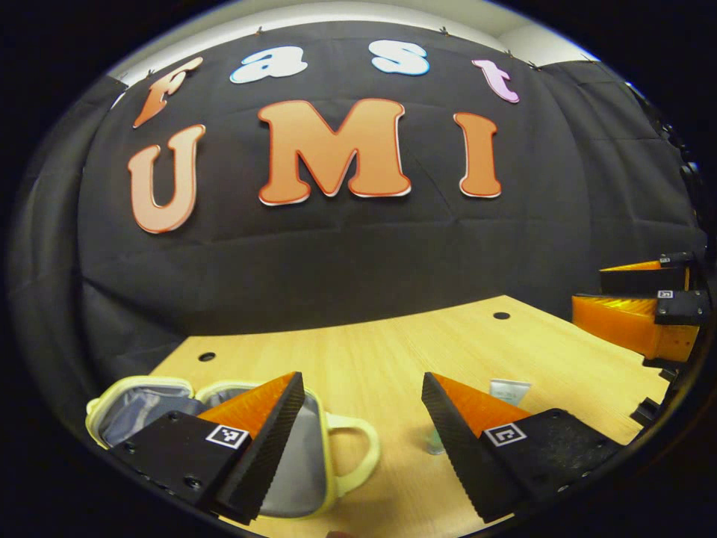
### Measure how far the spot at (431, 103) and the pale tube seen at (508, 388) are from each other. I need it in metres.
0.819

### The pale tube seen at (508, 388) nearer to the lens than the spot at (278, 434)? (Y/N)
N

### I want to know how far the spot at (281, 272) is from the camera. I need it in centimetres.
63.0

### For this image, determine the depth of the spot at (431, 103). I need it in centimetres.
54.5

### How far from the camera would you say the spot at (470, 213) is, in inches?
26.4

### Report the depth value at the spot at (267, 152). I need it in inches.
20.6

